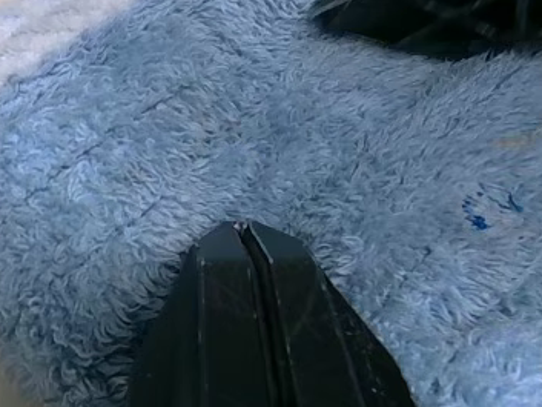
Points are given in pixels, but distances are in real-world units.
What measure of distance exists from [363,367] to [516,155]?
0.192 feet

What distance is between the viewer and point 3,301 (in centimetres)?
8.4

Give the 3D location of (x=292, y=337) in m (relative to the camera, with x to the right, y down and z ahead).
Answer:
(0.002, 0.015, 0.067)

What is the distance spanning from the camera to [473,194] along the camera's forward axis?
0.337 feet

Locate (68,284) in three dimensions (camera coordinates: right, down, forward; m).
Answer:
(-0.030, 0.012, 0.086)

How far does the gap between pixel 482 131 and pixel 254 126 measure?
0.041 m

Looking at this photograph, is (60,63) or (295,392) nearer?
(295,392)

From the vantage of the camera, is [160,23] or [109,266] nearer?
[109,266]

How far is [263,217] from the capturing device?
10.3cm

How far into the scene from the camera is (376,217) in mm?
104

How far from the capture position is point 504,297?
3.60 inches

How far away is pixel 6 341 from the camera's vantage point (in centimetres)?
8.2

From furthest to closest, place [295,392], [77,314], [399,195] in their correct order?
1. [399,195]
2. [77,314]
3. [295,392]

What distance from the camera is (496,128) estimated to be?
0.115m

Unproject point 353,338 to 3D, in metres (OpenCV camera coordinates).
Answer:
(0.009, 0.015, 0.069)

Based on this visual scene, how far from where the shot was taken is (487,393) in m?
0.082

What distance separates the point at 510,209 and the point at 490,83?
0.035m

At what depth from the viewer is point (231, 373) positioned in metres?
0.062

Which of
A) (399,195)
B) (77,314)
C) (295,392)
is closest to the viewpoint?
(295,392)

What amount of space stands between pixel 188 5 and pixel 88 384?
81 mm

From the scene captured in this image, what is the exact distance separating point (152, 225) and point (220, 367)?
0.037m

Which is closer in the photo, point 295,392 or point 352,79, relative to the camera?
point 295,392
